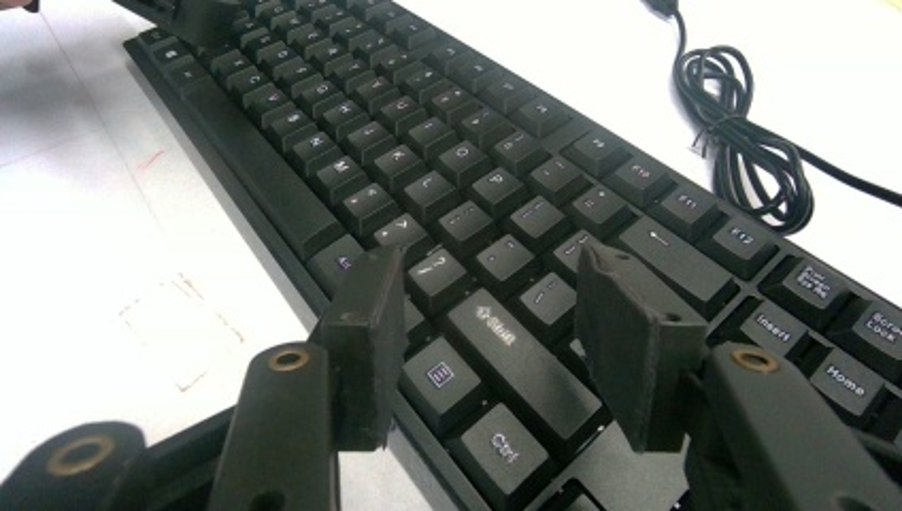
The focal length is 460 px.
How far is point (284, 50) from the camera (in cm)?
21.7
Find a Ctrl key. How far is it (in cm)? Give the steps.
Location: (503, 458)
Endpoints: (475, 482), (532, 436)
Apparent span = √((532 - 475)² + (482 - 436)²) = 73 px
Actual span ≈ 1.7 cm
Distance from the camera = focal length × actual span / apparent span = 460 × 1.7 / 73 = 10.7 cm
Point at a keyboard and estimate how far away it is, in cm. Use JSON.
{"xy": [373, 137], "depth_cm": 17.7}
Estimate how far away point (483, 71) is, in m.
0.20
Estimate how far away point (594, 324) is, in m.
0.09
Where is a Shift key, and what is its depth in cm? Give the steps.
Location: (543, 392)
Endpoints: (456, 308), (586, 437)
Apparent span = √((586 - 456)² + (437 - 308)²) = 183 px
Actual span ≈ 4.7 cm
Distance from the camera = focal length × actual span / apparent span = 460 × 4.7 / 183 = 11.8 cm
